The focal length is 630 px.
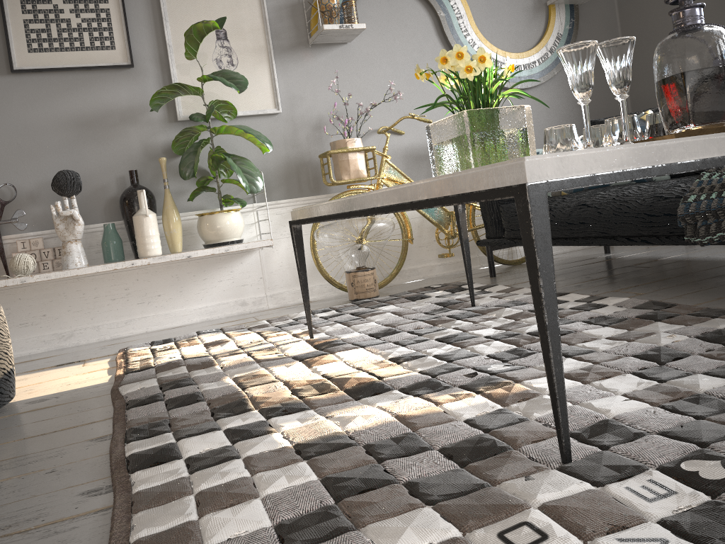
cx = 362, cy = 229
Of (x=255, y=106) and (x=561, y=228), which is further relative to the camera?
(x=255, y=106)

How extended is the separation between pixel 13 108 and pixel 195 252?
45.4 inches

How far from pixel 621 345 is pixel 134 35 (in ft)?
9.40

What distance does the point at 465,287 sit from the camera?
10.2 ft

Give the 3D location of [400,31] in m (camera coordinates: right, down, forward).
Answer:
(0.24, -1.23, 3.90)

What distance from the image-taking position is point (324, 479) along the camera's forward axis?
3.42 ft

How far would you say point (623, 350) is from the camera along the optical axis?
1.60 m

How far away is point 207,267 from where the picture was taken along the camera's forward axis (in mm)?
3435

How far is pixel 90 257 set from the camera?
3.23 m

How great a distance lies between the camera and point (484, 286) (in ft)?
9.92

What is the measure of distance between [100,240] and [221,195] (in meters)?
0.66

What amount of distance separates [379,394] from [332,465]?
443mm

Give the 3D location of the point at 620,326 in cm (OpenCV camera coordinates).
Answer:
(77, 29, 187)

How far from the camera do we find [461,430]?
1.19 m

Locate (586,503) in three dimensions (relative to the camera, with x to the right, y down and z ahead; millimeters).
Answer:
(298, 366, 834)

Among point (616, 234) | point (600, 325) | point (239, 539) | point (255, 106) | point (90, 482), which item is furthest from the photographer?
point (255, 106)

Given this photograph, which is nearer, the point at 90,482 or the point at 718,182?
the point at 90,482

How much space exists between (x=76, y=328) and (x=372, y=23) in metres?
2.42

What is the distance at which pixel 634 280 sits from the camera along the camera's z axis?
8.95ft

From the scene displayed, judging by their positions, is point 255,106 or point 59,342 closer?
point 59,342

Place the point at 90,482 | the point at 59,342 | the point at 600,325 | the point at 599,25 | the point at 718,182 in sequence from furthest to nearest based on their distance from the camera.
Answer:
the point at 599,25
the point at 59,342
the point at 718,182
the point at 600,325
the point at 90,482

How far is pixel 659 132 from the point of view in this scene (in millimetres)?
1448

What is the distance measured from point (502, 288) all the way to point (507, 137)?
1.37 m
